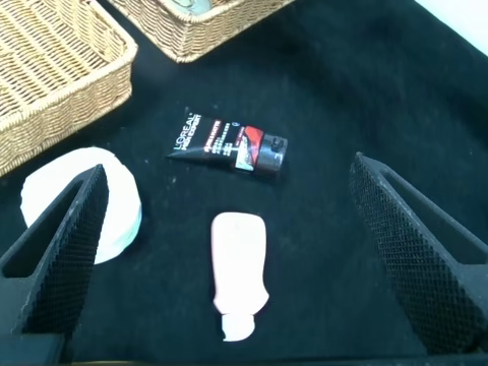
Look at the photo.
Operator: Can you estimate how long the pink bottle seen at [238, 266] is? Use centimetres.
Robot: 11.3 cm
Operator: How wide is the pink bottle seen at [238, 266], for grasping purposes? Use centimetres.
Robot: 4.7 cm
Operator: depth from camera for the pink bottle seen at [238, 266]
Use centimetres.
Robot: 30.2 cm
